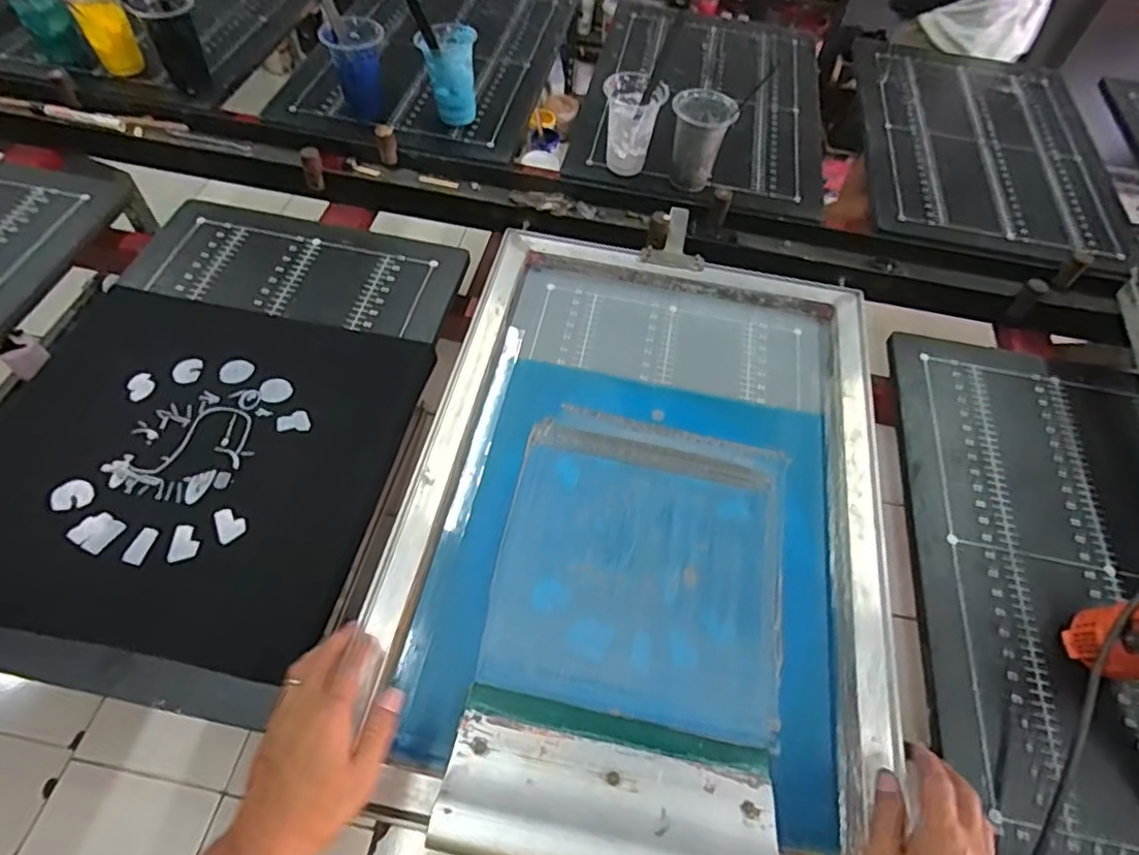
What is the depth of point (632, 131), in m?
0.89
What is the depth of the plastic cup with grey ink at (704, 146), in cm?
91.8
